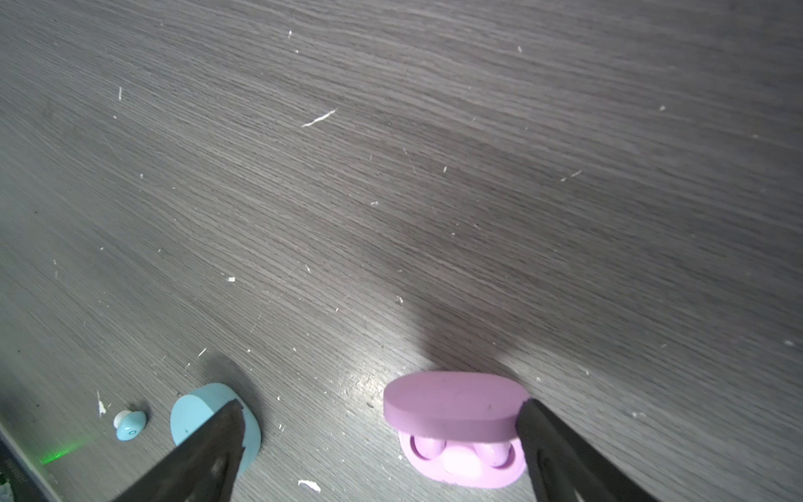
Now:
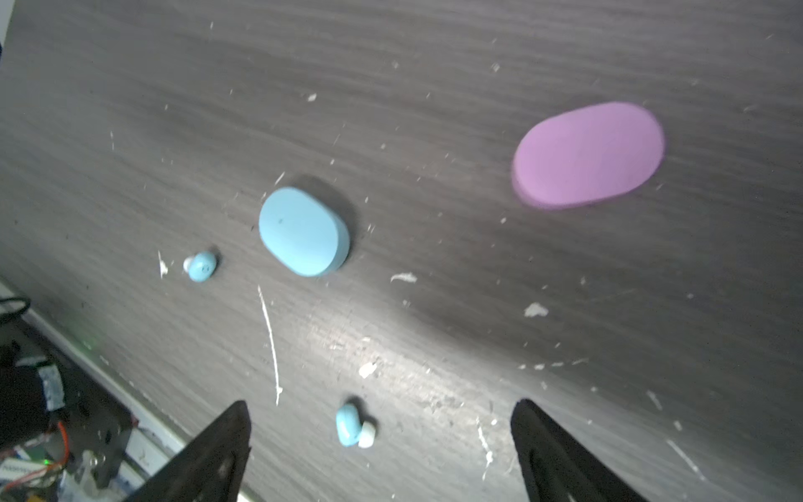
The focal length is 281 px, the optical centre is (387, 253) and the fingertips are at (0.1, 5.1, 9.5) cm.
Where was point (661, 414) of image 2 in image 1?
out of view
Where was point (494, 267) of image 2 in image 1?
[390, 500]
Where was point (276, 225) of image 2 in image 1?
[184, 432]
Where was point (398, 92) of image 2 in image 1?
[309, 298]
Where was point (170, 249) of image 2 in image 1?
[108, 391]
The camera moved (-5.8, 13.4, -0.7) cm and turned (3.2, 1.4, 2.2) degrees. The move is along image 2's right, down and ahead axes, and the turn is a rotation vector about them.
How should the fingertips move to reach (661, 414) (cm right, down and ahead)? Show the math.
Match in image 1: out of view, so can't triangulate
Depth by eye ≈ 13.8 cm
Right of the camera ≈ 13.5 cm
Down from the camera ≈ 7.4 cm
From the fingertips = (right, down, depth) − fingertips = (13.5, 7.4, 13.8) − (0.1, 5.1, 9.5) = (13.4, 2.3, 4.3) cm
Would closing now pinch that exact spot? no
